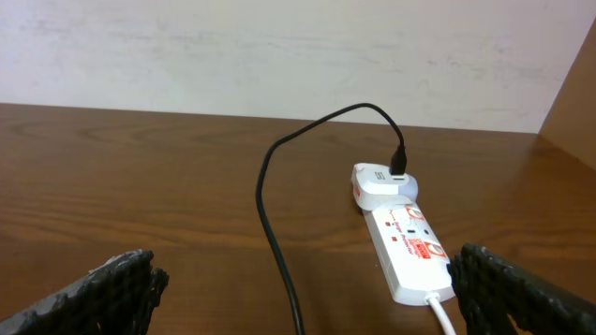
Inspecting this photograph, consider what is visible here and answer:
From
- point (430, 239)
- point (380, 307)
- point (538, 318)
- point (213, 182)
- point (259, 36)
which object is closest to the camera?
point (538, 318)

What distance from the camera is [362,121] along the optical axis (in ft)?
2.057

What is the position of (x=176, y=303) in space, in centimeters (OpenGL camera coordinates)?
(-10.4, -11.7, -25.9)

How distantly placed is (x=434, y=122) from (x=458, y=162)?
0.499 ft

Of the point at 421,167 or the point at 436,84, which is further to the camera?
the point at 436,84

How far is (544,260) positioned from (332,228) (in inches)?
9.25

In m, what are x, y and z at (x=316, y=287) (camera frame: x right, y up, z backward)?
(0.017, -0.112, -0.282)

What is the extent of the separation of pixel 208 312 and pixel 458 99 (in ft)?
1.937

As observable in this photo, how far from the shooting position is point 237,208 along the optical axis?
0.371 m

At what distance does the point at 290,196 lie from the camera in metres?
0.396

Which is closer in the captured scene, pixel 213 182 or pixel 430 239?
pixel 430 239

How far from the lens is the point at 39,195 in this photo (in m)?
0.366

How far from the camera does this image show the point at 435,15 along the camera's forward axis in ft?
1.724

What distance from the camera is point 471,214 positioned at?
0.391 m

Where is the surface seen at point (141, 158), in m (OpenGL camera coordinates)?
(-0.234, 0.013, -0.449)

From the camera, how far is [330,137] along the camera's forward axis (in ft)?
1.815

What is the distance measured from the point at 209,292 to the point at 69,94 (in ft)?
1.762

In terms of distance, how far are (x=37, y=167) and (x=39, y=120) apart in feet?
0.593

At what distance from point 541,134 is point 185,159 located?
70.6 centimetres

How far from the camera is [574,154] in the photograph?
55.7cm

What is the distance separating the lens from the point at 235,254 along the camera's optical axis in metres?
0.309

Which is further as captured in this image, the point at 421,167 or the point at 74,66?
the point at 74,66

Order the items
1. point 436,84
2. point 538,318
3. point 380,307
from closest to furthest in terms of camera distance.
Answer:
1. point 538,318
2. point 380,307
3. point 436,84
